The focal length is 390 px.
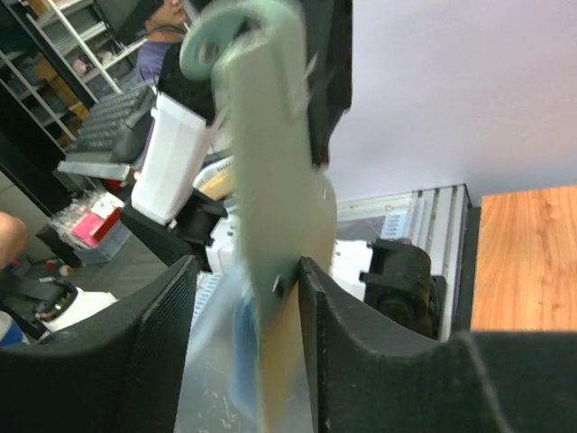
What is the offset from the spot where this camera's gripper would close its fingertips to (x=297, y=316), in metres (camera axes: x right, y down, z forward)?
(0.019, 0.022, 0.011)

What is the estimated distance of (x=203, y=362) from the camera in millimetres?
657

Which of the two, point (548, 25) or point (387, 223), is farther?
point (387, 223)

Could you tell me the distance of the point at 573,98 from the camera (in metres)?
0.539

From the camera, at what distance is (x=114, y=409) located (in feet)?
0.222

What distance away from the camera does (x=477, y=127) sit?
0.614 meters

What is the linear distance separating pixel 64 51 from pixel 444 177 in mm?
4303

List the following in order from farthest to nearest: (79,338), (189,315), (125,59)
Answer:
(125,59)
(189,315)
(79,338)

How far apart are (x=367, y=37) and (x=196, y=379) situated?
0.601m

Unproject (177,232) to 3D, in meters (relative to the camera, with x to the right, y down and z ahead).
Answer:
(-0.138, 0.019, 0.471)

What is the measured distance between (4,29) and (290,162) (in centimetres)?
492.7

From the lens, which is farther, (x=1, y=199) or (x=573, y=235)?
(x=1, y=199)

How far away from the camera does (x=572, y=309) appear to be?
456mm

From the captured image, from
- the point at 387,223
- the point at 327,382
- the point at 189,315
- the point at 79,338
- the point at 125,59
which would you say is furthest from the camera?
the point at 125,59

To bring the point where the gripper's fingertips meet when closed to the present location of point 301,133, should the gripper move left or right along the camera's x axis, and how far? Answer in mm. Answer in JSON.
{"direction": "right", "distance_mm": 21}

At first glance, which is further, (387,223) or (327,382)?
(387,223)

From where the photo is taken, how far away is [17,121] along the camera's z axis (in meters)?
3.798

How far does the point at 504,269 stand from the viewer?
0.534 metres

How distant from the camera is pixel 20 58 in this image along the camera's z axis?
12.458 ft

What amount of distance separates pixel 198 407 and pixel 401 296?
1.224ft

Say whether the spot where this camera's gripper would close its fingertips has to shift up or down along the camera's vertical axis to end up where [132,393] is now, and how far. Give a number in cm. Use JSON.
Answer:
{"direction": "down", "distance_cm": 1.7}

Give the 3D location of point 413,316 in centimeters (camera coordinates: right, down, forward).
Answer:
(13.2, 10.6, 42.2)

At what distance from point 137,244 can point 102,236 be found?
1.198ft

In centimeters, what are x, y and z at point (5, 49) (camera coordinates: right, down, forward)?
(-289.8, -171.7, 374.8)

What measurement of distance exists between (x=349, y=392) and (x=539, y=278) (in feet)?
1.740

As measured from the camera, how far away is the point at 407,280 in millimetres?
414

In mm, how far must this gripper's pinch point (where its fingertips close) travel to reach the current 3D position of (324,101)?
76
